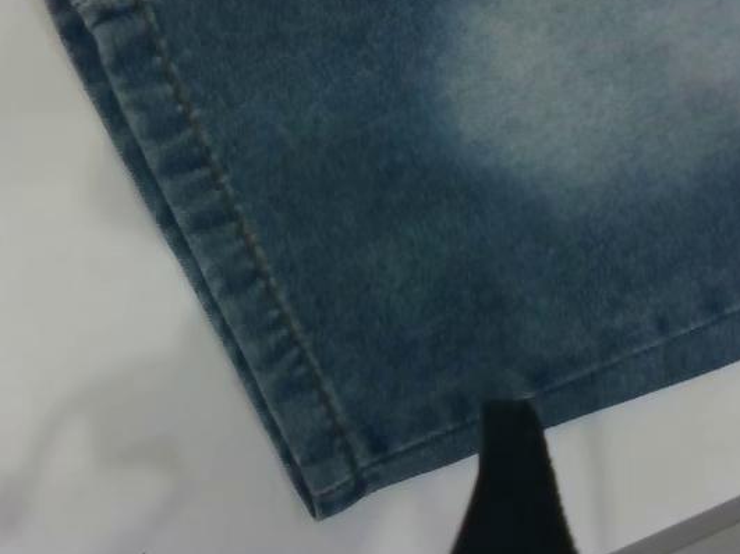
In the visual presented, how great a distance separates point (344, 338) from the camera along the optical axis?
0.812 feet

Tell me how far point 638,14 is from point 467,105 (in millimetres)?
56

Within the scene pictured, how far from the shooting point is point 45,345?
259 mm

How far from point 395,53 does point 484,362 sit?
0.307 feet

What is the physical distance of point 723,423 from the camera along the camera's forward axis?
0.267 meters

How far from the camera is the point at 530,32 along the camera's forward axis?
246 mm

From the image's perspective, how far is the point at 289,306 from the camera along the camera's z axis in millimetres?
246

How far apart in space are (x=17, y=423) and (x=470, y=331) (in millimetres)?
137

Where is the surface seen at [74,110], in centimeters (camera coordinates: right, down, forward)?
(-8.7, -4.9, 25.5)

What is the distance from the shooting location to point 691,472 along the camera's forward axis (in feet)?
0.876

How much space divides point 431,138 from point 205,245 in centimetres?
7.2

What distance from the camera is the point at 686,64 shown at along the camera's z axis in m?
0.247

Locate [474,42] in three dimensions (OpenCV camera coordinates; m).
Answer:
(0.030, -0.068, 0.247)

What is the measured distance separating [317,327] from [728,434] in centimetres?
13.3

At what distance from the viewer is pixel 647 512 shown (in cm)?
26.7

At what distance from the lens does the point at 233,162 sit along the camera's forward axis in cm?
24.4

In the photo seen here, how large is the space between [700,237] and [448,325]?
0.079 m

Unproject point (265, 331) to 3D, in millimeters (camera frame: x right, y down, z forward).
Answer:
(-30, 16, 246)
